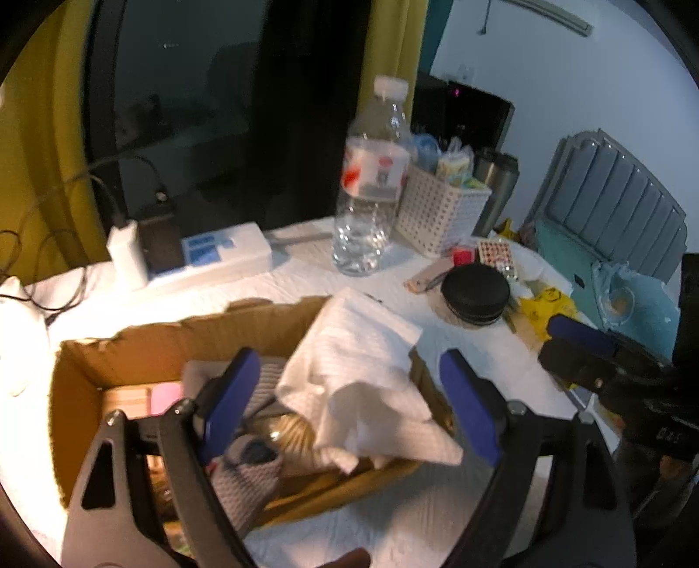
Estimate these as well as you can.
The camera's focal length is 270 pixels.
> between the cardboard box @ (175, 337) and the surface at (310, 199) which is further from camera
surface at (310, 199)
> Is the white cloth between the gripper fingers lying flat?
No, it's bunched up and draped over the edge of the cardboard box.
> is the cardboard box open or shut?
open
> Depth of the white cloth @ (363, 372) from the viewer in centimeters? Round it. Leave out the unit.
13
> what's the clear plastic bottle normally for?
holding drinking water
